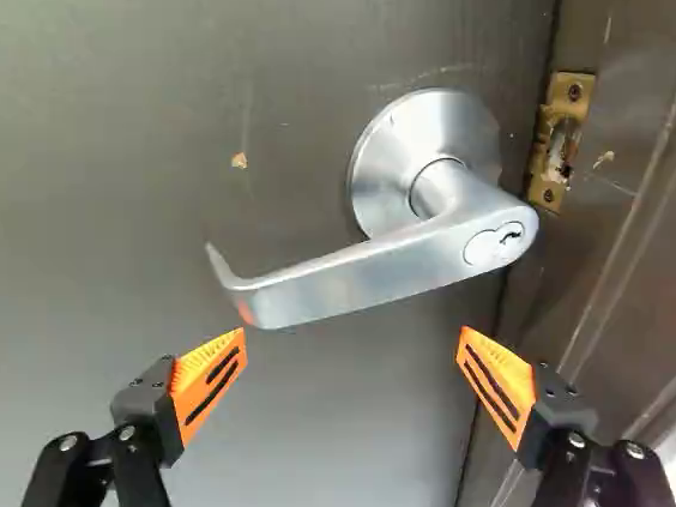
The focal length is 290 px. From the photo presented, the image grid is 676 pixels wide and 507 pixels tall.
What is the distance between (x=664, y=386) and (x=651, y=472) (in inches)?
2.62

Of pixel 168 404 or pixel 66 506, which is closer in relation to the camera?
pixel 66 506

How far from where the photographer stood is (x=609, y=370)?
0.15m

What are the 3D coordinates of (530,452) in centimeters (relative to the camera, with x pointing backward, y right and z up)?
(-10.8, 7.8, -8.0)

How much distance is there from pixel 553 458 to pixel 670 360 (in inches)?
3.41

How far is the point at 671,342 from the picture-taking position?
0.394 ft

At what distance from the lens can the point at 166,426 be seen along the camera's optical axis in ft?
0.36

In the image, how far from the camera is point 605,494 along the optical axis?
9.4cm

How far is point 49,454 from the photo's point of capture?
0.09m

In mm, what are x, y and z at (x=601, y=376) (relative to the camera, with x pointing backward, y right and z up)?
(-156, 152, -71)

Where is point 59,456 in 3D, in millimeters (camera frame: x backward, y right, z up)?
(-92, -95, -69)

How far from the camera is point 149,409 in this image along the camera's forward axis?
106mm

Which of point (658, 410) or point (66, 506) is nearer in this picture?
point (66, 506)

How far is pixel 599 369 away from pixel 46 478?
25.4 centimetres

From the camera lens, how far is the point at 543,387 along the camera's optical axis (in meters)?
0.11

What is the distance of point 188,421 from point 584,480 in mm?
152

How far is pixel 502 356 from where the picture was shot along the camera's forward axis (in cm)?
14.0

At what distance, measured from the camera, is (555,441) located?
0.323ft

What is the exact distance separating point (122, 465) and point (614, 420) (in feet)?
0.79

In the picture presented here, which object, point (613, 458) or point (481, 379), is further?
point (481, 379)

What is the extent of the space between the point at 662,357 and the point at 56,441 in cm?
25.6
